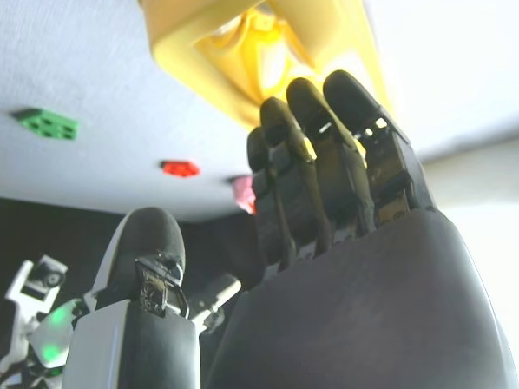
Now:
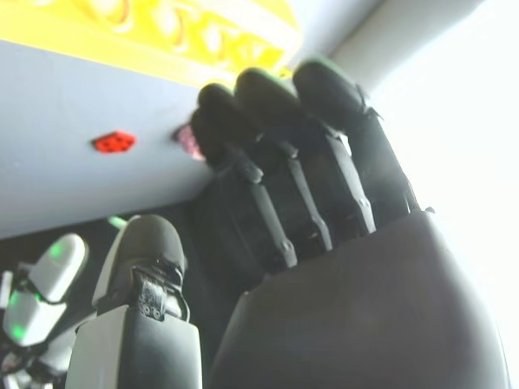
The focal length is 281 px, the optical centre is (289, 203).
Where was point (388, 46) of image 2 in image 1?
[446, 192]
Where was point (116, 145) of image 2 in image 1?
[182, 171]
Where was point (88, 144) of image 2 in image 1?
[158, 163]
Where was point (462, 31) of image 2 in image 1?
[514, 214]
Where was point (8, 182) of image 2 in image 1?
[60, 162]
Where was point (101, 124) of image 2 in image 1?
[184, 154]
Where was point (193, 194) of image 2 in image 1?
[199, 220]
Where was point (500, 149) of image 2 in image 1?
[512, 320]
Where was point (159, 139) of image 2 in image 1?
[218, 178]
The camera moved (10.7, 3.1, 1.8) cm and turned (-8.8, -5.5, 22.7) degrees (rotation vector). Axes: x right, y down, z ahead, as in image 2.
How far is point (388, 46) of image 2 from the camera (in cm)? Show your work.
Match in image 1: (446, 192)
Lens distortion: small
Corrected for the turn = (446, 192) rotated by (8.8, 5.5, -22.7) degrees = (462, 75)
Shift in x = 462 - 388 = 74 px
Pixels from centre = 462 - 289 = 173 px
Depth = (focal length * move right - pixels from centre * move ahead) / shift = (281 * 10.7 - 173 * 1.8) / 74 = (3006.7 - 311.4) / 74 = 2695.3 / 74 = 36.4 cm
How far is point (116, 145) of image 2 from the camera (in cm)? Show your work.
Match in image 1: (182, 171)
Lens distortion: small
Corrected for the turn = (182, 171) rotated by (8.8, 5.5, -22.7) degrees = (197, 168)
Shift in x = 197 - 116 = 81 px
Pixels from centre = 197 - 289 = -92 px
Depth = (focal length * move right - pixels from centre * move ahead) / shift = (281 * 10.7 - (-92) * 1.8) / 81 = (3006.7 - (-165.6)) / 81 = 3172.3 / 81 = 39.2 cm
